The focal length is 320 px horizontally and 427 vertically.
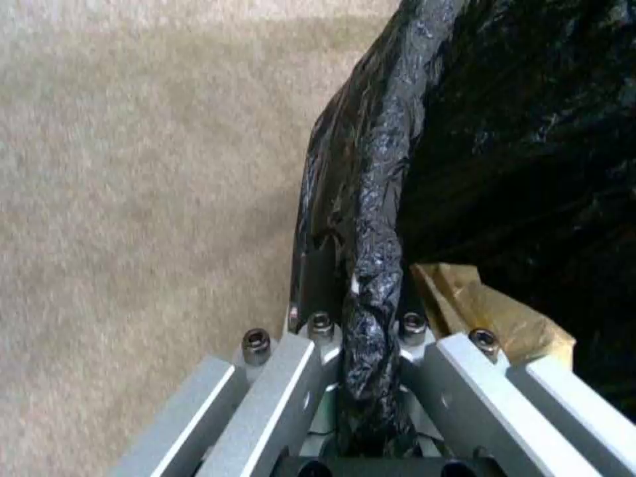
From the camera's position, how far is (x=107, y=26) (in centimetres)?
30.4

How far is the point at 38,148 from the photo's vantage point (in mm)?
258

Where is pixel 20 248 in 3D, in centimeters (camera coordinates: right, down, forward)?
(-22.4, 0.4, 24.0)

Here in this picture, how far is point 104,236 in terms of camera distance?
10.65 inches

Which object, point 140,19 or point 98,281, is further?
point 140,19

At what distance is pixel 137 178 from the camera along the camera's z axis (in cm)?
29.3

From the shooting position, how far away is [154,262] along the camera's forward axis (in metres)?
0.287

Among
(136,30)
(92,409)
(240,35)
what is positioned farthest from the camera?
(240,35)

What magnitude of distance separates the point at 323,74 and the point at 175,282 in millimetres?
286

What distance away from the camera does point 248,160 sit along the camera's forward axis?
35.7 centimetres

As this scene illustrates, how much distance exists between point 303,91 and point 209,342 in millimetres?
260

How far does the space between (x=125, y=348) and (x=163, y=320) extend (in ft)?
0.106

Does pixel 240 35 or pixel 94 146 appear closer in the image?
pixel 94 146

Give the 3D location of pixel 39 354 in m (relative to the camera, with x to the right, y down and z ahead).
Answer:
(-0.205, 0.061, 0.235)

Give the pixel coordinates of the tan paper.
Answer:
[489,311]

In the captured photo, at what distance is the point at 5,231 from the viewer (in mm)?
238

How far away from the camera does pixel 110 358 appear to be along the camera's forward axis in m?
0.257

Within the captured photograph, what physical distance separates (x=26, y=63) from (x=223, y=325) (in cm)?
23.1
